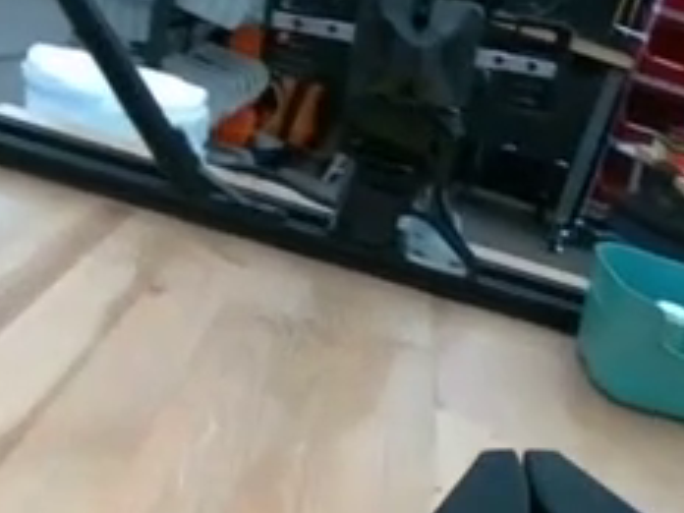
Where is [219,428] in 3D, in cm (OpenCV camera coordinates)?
(-5.9, 8.5, 46.7)

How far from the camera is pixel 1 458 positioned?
0.397m

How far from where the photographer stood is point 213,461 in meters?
0.437

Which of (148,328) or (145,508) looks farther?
(148,328)

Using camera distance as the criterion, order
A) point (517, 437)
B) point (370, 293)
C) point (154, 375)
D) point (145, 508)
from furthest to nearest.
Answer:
point (370, 293) → point (517, 437) → point (154, 375) → point (145, 508)

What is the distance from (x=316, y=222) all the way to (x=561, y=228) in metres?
3.665

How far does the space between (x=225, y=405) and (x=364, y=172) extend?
299 millimetres

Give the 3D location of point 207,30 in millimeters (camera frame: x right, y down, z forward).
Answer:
(-390, -663, 2926)

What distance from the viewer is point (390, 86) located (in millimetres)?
562

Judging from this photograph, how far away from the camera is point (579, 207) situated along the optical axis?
428.4 centimetres

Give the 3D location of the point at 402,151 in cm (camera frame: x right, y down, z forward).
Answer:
(4.7, -7.9, 73.4)

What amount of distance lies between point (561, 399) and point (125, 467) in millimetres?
319

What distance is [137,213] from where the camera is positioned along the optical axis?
74.2 cm

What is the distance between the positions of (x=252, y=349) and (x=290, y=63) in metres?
0.176

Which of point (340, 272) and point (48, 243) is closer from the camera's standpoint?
point (48, 243)

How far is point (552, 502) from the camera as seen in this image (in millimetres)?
86

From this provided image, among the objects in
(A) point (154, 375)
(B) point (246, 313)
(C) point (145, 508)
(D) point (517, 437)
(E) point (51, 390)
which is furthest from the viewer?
(B) point (246, 313)

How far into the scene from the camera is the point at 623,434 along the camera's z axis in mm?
593

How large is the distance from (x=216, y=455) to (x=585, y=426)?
26.0cm

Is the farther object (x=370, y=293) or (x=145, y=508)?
(x=370, y=293)

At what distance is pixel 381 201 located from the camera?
2.459 feet

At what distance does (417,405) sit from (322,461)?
10.4 centimetres

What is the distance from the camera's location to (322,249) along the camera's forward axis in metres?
0.755
